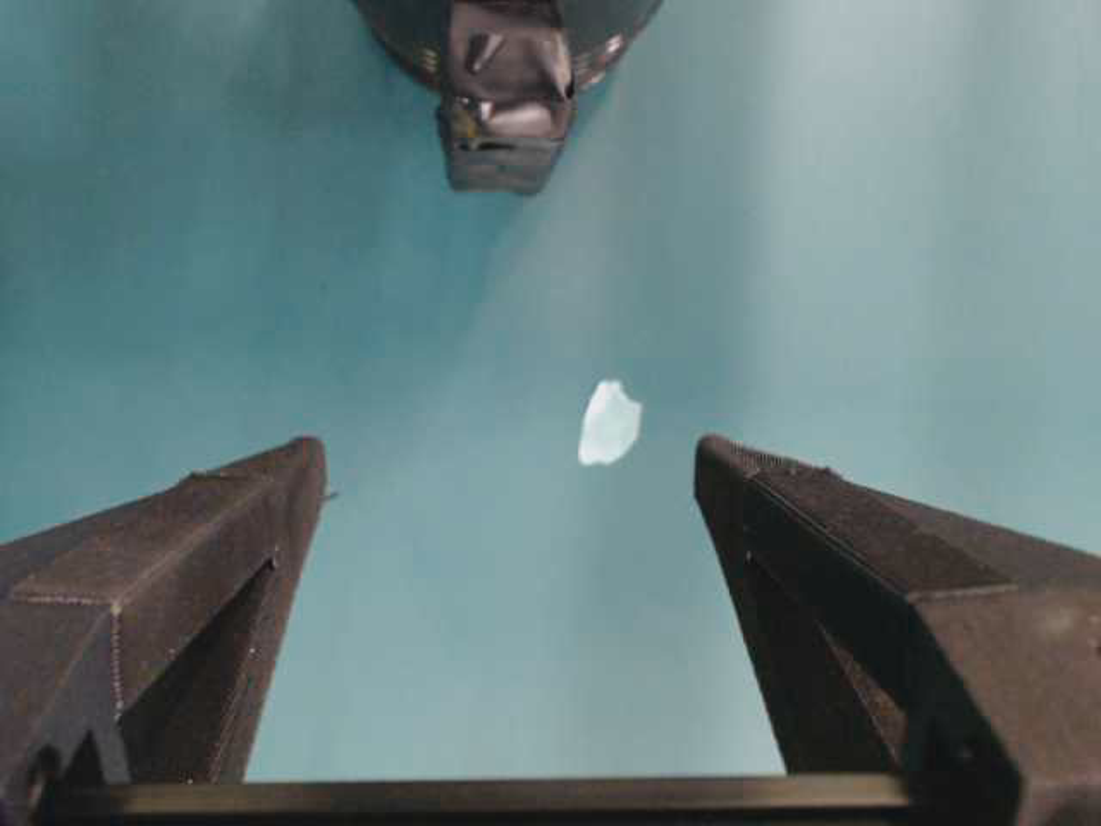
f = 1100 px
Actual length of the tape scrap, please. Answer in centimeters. 2 cm end to end.
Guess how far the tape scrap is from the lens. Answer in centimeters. It's roughly 24 cm from the lens.
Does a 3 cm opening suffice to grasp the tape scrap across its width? Yes
